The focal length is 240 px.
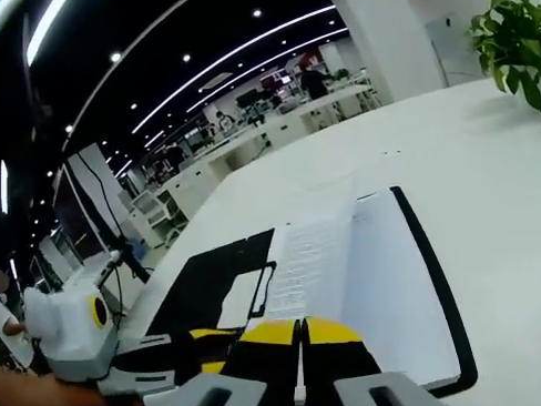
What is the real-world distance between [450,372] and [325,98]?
3.100 m

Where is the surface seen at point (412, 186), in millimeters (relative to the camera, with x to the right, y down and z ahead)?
(225, -29, 323)

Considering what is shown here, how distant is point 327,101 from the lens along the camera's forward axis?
2.415 m

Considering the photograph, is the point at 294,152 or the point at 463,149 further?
the point at 294,152

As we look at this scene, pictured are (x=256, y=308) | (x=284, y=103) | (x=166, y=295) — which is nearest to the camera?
(x=256, y=308)

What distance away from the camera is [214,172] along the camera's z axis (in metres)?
2.645

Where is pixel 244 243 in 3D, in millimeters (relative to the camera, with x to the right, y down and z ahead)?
(-52, 79, 456)

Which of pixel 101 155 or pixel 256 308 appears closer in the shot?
pixel 256 308

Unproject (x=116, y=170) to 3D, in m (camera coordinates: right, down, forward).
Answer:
(-3.975, -0.897, 5.062)

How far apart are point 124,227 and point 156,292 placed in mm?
3910

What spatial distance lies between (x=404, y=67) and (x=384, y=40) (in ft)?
1.245

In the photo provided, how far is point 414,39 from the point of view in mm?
1796

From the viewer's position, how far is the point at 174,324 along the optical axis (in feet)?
1.114

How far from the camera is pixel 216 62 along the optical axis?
14.299 ft

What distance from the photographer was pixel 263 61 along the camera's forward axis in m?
5.605

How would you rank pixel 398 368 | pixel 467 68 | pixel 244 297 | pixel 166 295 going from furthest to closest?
pixel 467 68 → pixel 166 295 → pixel 244 297 → pixel 398 368

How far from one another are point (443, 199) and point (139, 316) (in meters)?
0.630

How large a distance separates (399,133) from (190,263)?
0.627 m

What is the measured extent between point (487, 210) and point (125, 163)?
21.357 feet

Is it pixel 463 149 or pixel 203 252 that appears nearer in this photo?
pixel 463 149

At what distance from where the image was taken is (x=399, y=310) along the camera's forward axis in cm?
16.7

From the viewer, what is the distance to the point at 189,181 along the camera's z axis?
2.680m

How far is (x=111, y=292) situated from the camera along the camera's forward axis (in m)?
1.479
